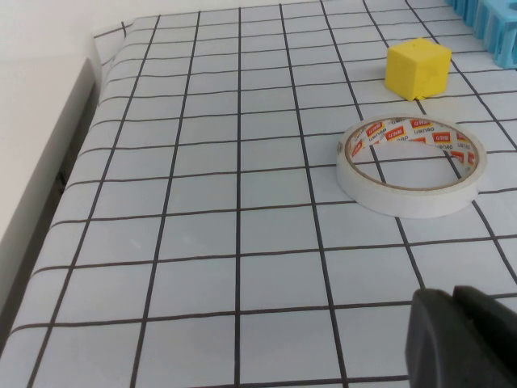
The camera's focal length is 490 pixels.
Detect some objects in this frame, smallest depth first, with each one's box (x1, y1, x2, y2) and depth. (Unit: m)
- white tape roll: [337, 114, 487, 218]; 0.319 m
- yellow cube: [385, 38, 452, 101]; 0.409 m

